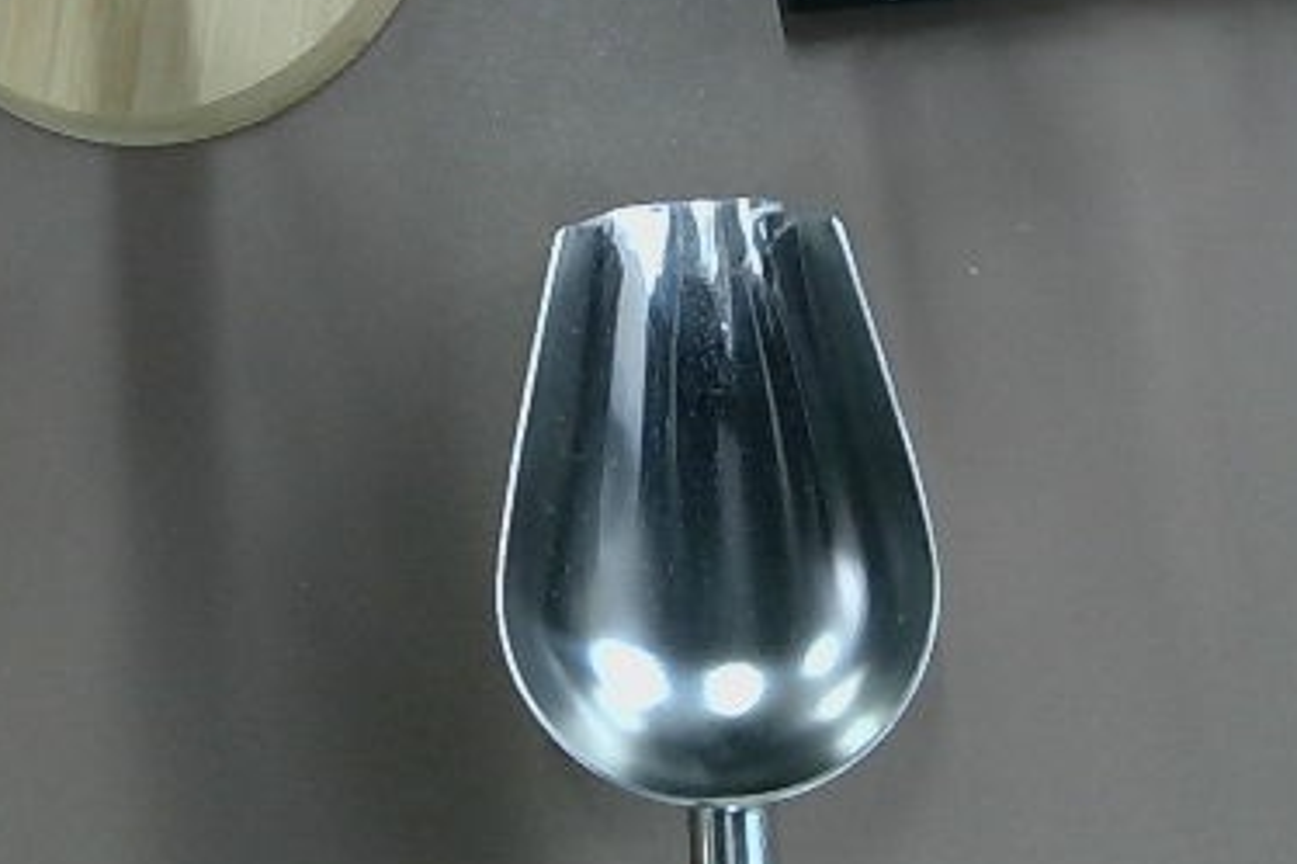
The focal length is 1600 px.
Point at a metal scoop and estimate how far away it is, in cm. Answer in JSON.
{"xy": [719, 567], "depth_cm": 37.3}
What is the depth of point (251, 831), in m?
0.387
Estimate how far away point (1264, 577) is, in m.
0.389
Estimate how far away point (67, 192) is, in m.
0.419
